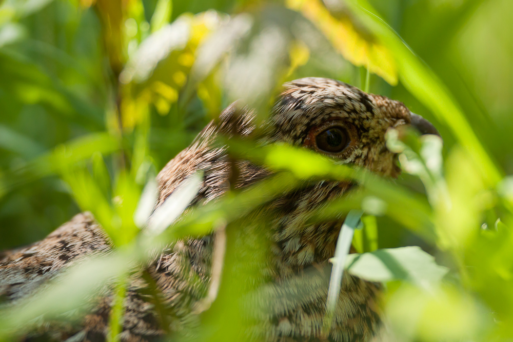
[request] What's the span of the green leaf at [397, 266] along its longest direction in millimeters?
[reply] I make the green leaf at [397, 266] about 36mm.
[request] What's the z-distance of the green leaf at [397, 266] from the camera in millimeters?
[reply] Its depth is about 187mm.
